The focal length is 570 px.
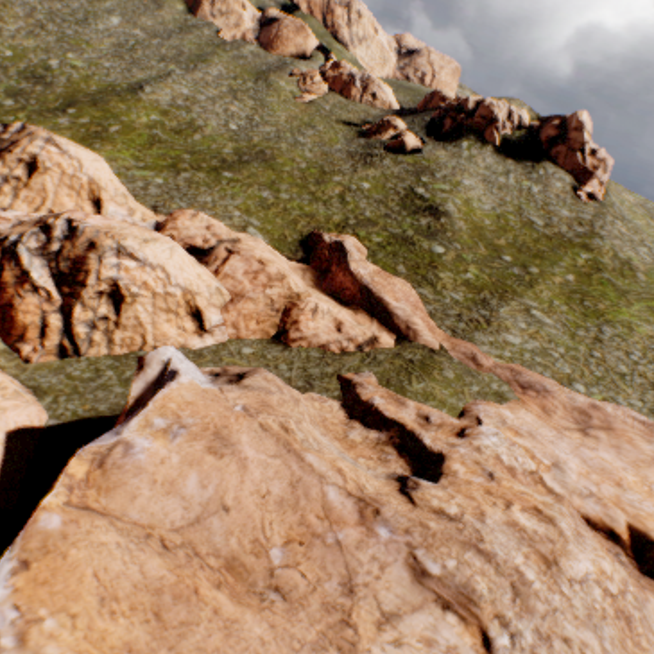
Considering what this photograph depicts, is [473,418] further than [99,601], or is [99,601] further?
[473,418]

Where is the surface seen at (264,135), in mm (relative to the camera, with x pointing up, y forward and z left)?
(23817, 70566, 7598)

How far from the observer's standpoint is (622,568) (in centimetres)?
2216

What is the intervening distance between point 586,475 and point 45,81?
72.7 metres

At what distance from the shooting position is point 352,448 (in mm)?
25984

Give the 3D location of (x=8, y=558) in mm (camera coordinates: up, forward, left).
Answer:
(-5822, 15146, 8047)

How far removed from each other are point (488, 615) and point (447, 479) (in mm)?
6536

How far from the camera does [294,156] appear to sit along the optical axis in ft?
217

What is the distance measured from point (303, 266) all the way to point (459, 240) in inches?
636

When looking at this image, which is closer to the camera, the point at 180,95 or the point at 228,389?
the point at 228,389

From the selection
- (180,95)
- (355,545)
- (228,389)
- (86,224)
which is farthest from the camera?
(180,95)

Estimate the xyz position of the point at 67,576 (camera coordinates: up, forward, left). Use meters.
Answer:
(-6.25, 15.03, 6.52)

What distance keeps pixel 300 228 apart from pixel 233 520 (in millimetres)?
37361

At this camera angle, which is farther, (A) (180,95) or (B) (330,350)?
(A) (180,95)

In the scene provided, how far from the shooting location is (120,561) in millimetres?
16004

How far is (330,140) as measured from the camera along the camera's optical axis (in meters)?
72.7

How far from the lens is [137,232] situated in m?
37.3

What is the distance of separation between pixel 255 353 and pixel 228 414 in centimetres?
1430

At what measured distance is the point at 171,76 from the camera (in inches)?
3037

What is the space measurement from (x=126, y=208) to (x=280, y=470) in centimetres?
3268

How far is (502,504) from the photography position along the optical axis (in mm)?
20879

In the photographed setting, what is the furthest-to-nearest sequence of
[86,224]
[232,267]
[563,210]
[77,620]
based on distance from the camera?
[563,210] > [232,267] > [86,224] > [77,620]

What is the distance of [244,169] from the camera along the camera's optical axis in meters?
61.1
